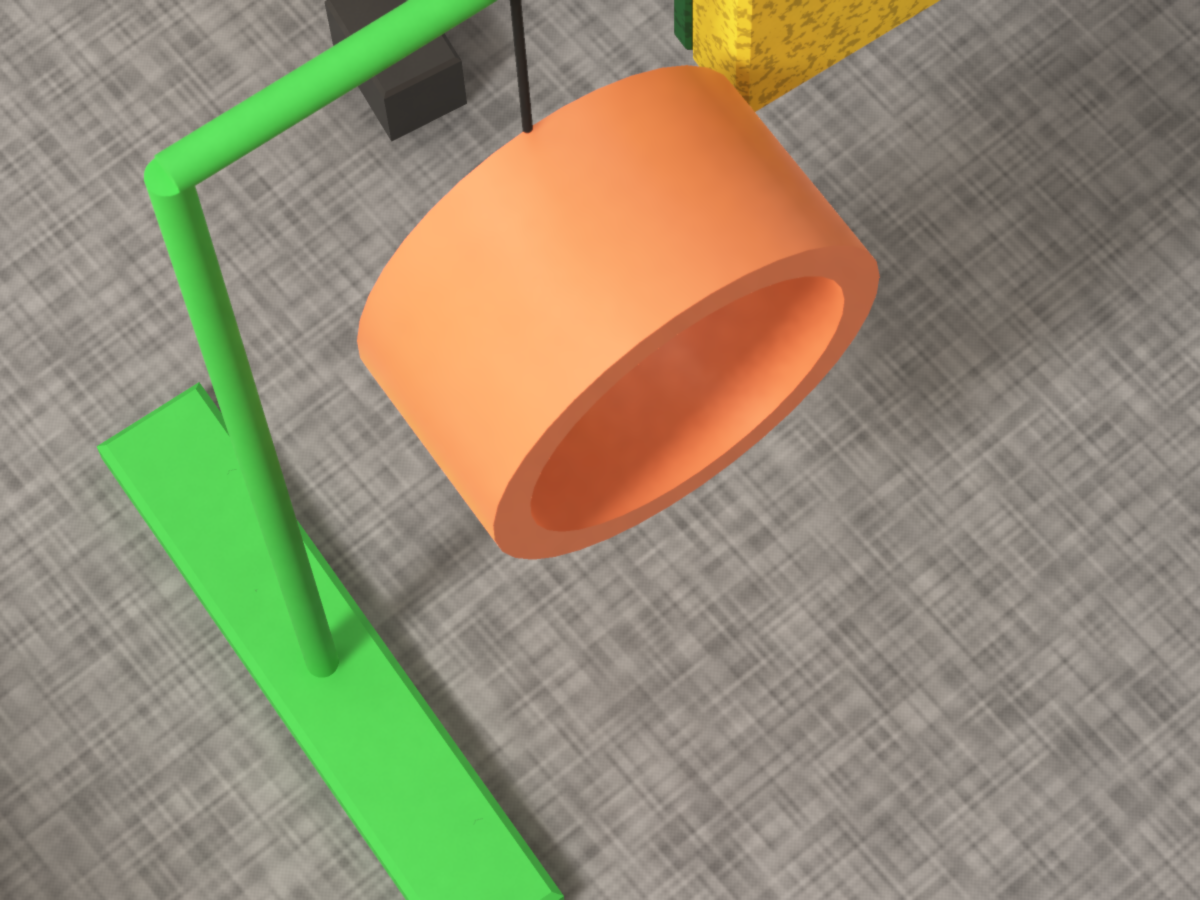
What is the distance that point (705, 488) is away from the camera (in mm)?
816

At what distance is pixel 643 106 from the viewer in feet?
2.060

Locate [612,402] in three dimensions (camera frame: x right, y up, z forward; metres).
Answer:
(0.003, 0.010, 0.693)

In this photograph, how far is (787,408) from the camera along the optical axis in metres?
0.688

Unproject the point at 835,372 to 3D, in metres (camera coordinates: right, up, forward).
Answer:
(0.059, 0.019, 0.827)

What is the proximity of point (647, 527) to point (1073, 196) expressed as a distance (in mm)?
142

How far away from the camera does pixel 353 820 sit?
2.550 feet

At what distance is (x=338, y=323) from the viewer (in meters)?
0.835

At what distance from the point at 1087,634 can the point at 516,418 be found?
0.757 ft

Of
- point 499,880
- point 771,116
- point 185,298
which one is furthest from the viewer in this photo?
point 771,116

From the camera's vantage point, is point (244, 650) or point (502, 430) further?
point (244, 650)

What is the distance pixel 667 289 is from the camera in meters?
0.609

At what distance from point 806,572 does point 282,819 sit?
0.140m

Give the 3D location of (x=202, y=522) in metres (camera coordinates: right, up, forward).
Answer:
(-0.097, -0.018, 0.803)

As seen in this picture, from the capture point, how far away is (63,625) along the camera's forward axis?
0.806m

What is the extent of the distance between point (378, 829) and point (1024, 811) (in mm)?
153

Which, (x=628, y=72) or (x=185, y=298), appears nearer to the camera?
(x=185, y=298)

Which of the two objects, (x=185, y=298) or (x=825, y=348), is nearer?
(x=185, y=298)

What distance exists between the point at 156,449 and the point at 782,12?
0.767 feet

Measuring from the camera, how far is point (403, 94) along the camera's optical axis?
835 mm

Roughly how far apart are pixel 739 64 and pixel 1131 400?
204mm

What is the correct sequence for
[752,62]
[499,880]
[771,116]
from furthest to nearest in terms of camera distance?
[771,116]
[499,880]
[752,62]

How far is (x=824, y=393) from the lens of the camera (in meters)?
0.825
